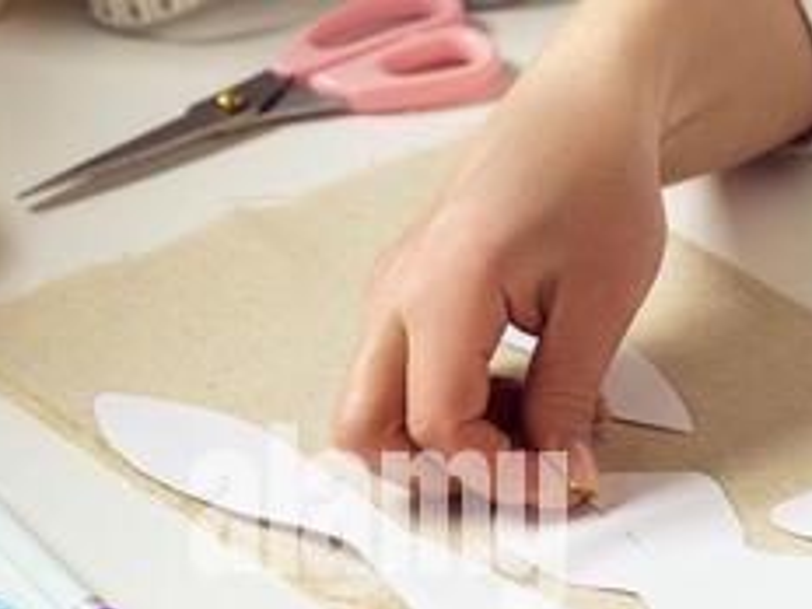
Between the cut paper shape located at [407, 561] and the metal scissor blade, the nearer to the camera turns out to be the cut paper shape.
The range from the camera to the beige linen fabric located at [754, 439] is 1.48 metres.
From where the picture was taken, point [96, 246] is about 1.62 metres away.
Looking at point [425, 54] and point [383, 449], the camera sits closer to point [383, 449].
Looking through the camera, point [295, 491] is about 1.46 metres away.
Taking depth into account, the cut paper shape located at [407, 561] and the beige linen fabric located at [754, 439] are 0.15 metres apart.
